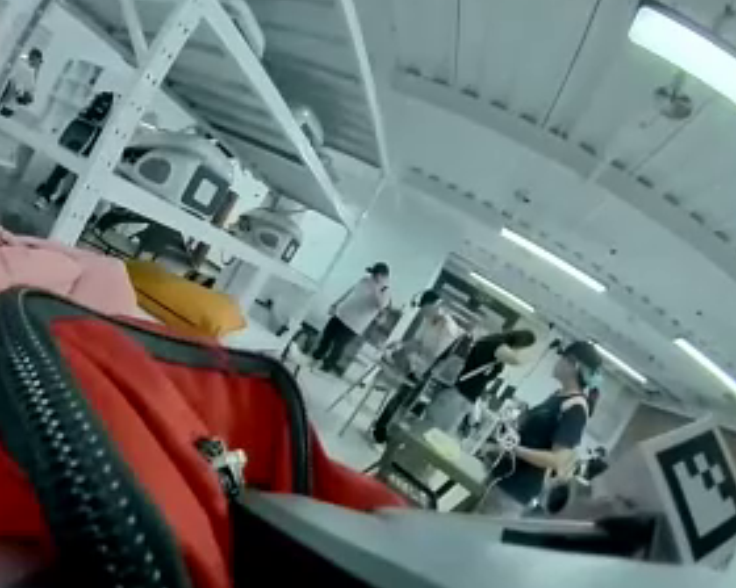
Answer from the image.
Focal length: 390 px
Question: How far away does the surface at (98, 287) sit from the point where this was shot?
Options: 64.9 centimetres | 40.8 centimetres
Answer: 64.9 centimetres

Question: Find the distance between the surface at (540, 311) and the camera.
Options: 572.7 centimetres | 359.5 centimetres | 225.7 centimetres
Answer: 572.7 centimetres

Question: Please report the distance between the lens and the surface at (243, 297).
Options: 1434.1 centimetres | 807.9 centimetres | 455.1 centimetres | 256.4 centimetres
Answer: 256.4 centimetres

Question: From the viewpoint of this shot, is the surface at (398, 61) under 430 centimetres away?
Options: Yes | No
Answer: Yes

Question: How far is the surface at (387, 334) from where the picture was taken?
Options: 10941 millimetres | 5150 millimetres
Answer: 5150 millimetres

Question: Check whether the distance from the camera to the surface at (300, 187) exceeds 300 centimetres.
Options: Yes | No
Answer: No

